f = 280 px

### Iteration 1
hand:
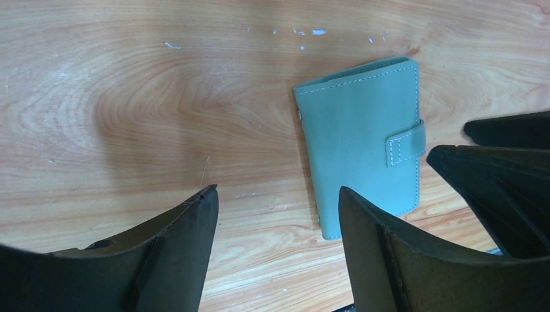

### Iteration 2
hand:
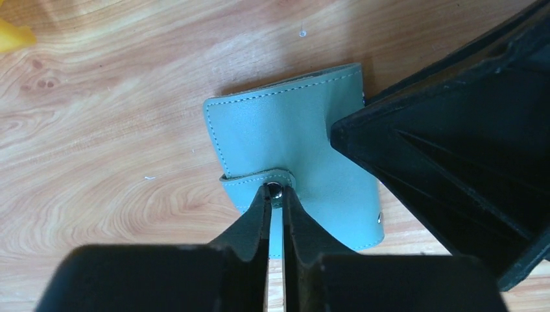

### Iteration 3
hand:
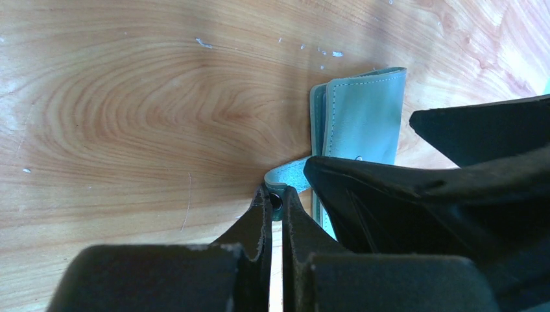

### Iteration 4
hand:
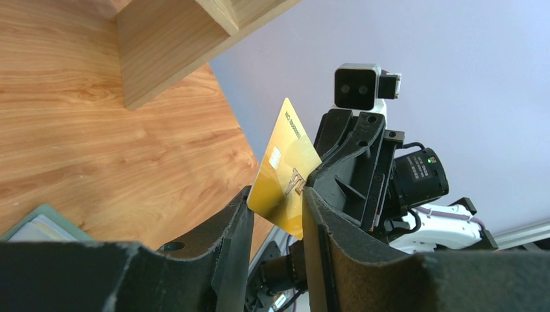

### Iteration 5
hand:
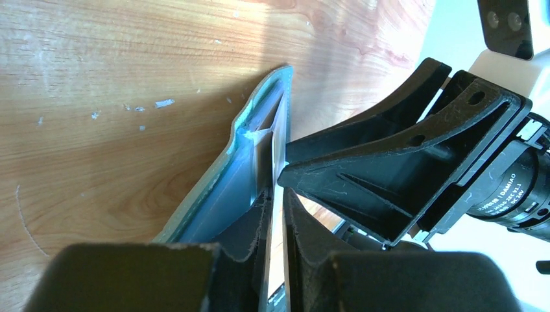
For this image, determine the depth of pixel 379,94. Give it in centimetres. That's 39.6 centimeters.
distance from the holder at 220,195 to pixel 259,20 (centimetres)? Roughly 9.2 centimeters.
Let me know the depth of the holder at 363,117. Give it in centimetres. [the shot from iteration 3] Roughly 15.6 centimeters.
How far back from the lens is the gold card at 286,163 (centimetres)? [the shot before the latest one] Roughly 14.4 centimeters.
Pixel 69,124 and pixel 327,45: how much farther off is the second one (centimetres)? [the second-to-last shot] Estimated 37.2 centimeters.
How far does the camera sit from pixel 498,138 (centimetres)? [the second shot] Maybe 7.1 centimeters.
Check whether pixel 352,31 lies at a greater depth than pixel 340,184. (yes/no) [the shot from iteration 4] yes
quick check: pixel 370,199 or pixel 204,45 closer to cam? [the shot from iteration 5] Pixel 204,45, by the look of it.
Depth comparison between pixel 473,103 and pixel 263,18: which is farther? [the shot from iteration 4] Looks like pixel 473,103.
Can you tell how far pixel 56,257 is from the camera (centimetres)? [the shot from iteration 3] Depth: 10.1 centimeters.
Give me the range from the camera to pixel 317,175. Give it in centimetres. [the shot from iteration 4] Depth: 17.4 centimeters.
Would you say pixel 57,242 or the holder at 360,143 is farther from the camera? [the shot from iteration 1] It's the holder at 360,143.
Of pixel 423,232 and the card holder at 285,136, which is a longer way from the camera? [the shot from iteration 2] Pixel 423,232 is more distant.
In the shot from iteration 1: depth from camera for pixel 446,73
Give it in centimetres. About 21.1 centimeters from the camera.
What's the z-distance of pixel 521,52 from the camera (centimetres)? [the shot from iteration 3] About 36.2 centimeters from the camera.
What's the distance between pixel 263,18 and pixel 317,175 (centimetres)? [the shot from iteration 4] ~25.5 centimeters
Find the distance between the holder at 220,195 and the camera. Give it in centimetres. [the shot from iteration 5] Maybe 11.7 centimeters.
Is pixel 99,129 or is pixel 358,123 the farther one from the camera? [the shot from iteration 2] Pixel 99,129 is deeper.
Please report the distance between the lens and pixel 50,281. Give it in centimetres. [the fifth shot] The depth is 3.0 centimeters.
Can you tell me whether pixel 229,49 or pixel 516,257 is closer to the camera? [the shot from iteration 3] Looks like pixel 516,257.
